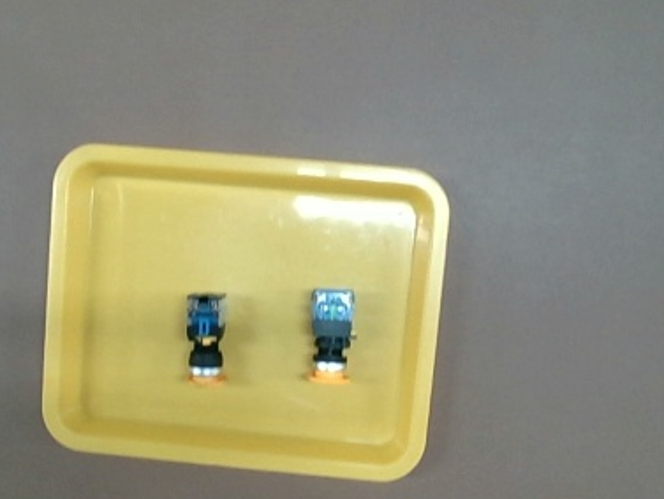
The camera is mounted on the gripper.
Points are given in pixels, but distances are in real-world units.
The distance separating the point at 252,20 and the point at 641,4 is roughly 32.0 cm.
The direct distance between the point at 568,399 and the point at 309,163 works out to 29.9 cm.
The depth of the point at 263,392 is 59.2 cm.
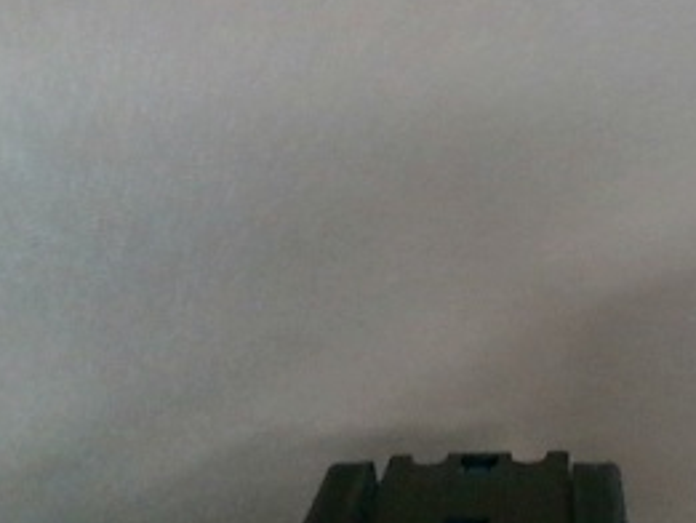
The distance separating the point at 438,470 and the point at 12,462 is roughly 10.8 cm.
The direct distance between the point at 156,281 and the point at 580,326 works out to 8.4 cm.
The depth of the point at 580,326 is 19.9 cm.
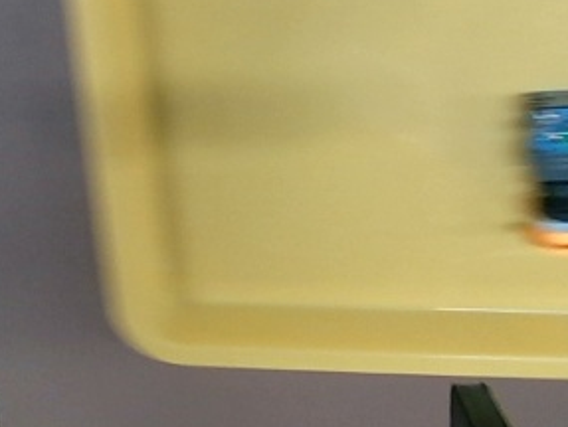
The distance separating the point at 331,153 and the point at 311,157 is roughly 1.1 cm.
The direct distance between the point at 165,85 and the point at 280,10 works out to 7.7 cm.
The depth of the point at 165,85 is 41.3 cm.
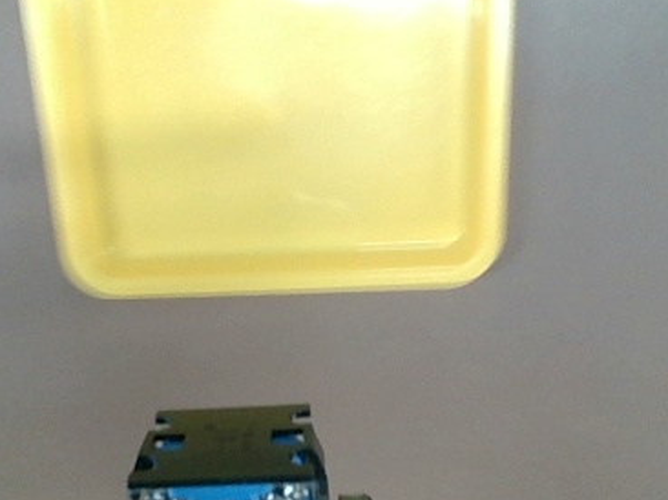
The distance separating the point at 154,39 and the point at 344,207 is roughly 18.7 cm.
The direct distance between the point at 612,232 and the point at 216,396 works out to 34.5 cm.
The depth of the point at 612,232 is 55.3 cm.
